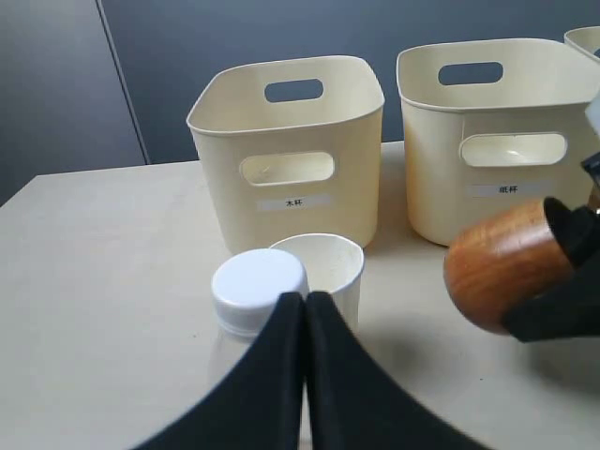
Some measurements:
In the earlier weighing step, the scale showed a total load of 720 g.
Q1. Give me the range from the camera to the spot at (518, 230). Reply in plain English.
A1. The picture puts the spot at (518, 230) at a depth of 266mm.

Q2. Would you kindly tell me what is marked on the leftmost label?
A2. It is marked with the Chinese characters 水杯.

Q3. How far does the wooden cup at (502, 264) lie from the point of view of this shot? Reply in plain English.
A3. Relative to the camera, the wooden cup at (502, 264) sits at a depth of 267mm.

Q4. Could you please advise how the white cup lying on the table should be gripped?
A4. Gently, without squeezing it

Q5. quick check: the paper cup at (323, 272) or the spot at (182, 179) closer to cam? Reply in plain English.
A5. Looking at the paper cup at (323, 272) and the spot at (182, 179), the camera sits closer to the paper cup at (323, 272).

Q6. between the spot at (272, 384) and the spot at (55, 239) which is further from camera
Reply in plain English.
A6. Of the spot at (272, 384) and the spot at (55, 239), the one sitting further away is the spot at (55, 239).

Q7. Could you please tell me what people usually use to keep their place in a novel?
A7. A bookmark

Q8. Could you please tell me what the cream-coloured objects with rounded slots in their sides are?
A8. They are open storage bins.

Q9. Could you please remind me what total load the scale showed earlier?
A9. The scale showed a total load of 720 g.

